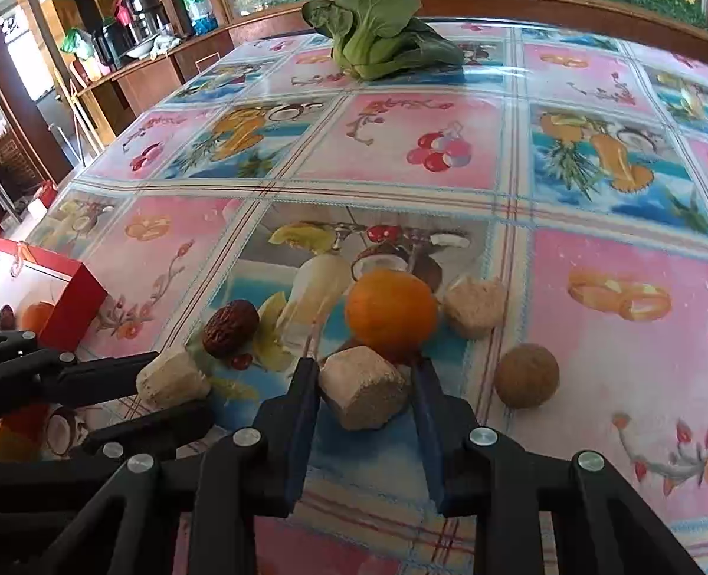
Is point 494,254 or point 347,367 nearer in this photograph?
point 347,367

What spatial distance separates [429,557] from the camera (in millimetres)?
91

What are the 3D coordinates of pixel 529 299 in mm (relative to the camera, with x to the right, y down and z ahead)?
(73, 5, 139)

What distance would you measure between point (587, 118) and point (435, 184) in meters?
0.152

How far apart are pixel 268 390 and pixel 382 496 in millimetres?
62

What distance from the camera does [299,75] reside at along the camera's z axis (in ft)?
1.181

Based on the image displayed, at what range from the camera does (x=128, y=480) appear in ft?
0.199

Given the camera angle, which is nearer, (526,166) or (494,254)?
(494,254)

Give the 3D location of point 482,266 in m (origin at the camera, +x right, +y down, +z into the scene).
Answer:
(0.057, -0.009, 0.154)

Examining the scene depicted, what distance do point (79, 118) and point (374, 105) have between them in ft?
7.035

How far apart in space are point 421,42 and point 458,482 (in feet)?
1.055

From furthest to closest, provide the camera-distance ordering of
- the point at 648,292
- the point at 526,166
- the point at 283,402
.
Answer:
1. the point at 526,166
2. the point at 648,292
3. the point at 283,402

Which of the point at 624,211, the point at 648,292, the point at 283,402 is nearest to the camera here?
the point at 283,402

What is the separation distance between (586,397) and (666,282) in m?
0.078

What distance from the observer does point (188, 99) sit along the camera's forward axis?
39.1 centimetres

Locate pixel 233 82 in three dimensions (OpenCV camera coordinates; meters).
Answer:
(-0.158, -0.264, 0.399)

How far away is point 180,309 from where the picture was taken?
17.8 cm

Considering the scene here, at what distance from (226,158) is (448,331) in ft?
0.728

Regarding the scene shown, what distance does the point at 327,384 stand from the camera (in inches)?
4.44

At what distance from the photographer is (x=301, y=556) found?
98 mm

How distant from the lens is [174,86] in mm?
1182

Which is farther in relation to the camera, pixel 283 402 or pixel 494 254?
pixel 494 254

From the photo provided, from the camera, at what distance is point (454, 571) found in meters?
0.086
